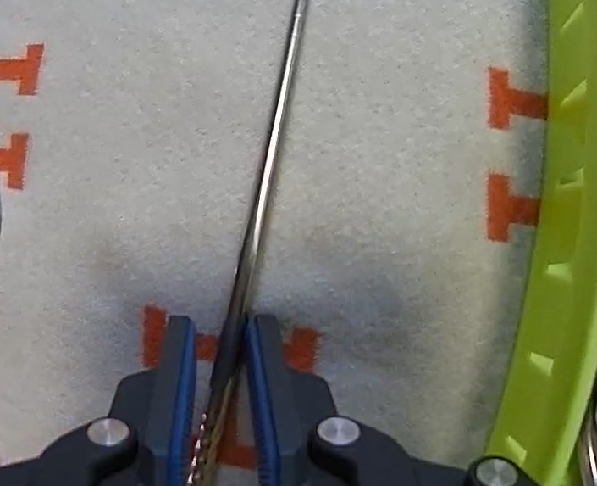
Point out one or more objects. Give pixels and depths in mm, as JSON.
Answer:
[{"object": "metal chopstick", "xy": [290, 53], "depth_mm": 126}]

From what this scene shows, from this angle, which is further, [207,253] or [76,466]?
[207,253]

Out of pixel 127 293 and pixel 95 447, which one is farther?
pixel 127 293

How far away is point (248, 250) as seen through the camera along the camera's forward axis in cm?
12.6

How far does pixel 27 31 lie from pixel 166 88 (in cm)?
5.2

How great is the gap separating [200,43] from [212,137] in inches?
1.03

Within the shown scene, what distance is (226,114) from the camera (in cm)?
12.7

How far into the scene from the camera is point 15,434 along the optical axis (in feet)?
0.423

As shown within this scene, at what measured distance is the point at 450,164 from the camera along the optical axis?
0.404 ft

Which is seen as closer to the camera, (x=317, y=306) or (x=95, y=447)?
(x=95, y=447)

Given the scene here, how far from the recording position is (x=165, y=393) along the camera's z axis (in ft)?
0.287

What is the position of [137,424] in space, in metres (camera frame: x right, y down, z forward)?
(-0.026, 0.031, 0.080)

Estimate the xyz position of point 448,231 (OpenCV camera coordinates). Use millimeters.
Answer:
(37, -2, 123)

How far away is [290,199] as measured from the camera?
125mm

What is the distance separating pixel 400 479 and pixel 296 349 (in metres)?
0.058

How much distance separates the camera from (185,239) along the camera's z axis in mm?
127

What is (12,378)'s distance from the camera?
0.129m

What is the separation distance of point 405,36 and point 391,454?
98 millimetres
